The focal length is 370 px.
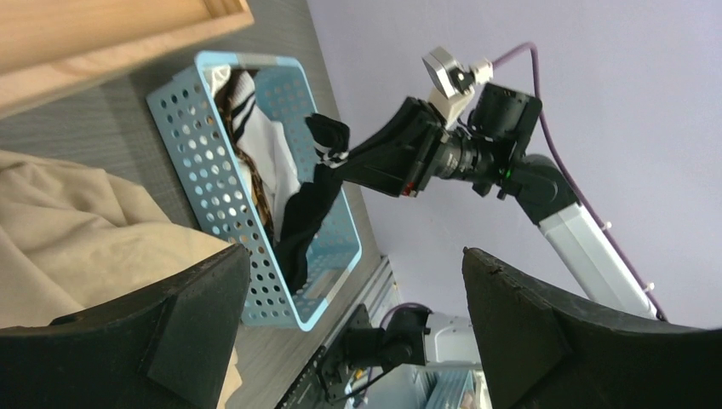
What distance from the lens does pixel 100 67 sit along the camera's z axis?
0.270 m

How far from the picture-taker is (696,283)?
700mm

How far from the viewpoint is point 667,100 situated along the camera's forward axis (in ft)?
2.114

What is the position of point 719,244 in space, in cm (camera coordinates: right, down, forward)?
(66.2, 6.9, 67.1)

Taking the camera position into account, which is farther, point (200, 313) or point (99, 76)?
point (99, 76)

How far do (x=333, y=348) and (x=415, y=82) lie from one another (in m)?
0.544

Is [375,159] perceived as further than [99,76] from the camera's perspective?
Yes

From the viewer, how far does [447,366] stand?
54.4 cm

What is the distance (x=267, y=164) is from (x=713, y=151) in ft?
2.492

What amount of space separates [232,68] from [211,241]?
182 mm

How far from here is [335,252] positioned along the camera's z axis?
1.850 feet

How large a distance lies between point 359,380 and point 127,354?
0.623 metres

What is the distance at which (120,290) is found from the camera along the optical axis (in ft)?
0.784

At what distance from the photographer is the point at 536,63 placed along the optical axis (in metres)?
0.687

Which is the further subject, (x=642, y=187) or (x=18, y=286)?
(x=642, y=187)

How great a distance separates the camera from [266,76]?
0.481 meters

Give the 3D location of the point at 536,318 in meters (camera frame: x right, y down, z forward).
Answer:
(0.041, 0.026, 0.085)

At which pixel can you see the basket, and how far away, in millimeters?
[307,214], 461 millimeters
